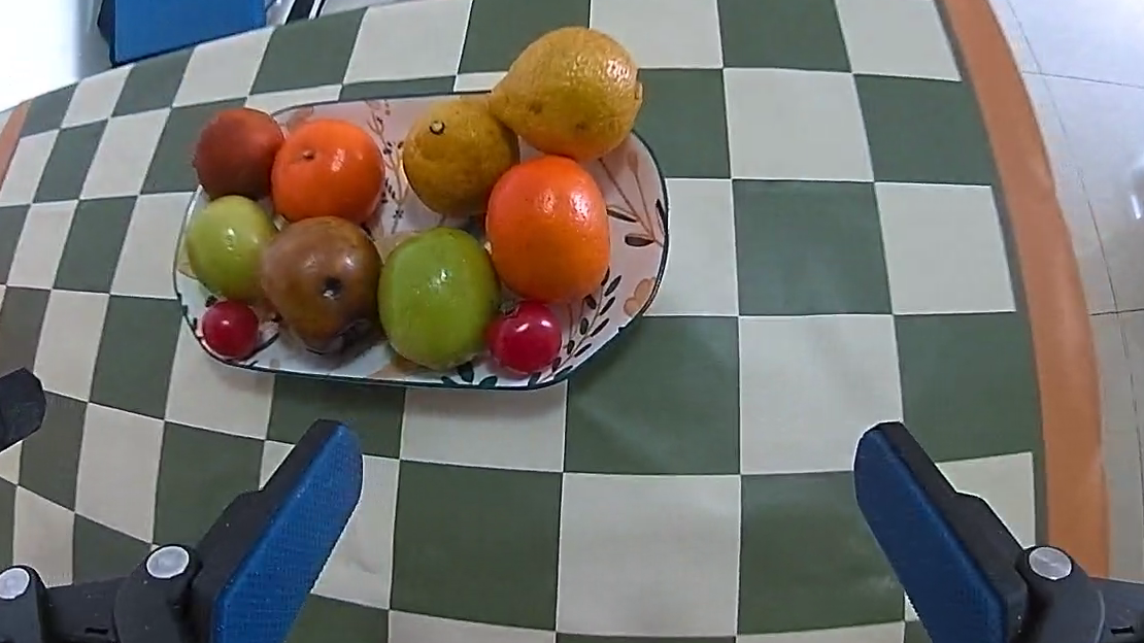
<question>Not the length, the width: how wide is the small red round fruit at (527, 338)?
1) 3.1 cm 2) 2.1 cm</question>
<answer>1</answer>
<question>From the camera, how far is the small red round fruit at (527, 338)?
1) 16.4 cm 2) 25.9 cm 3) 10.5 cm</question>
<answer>2</answer>
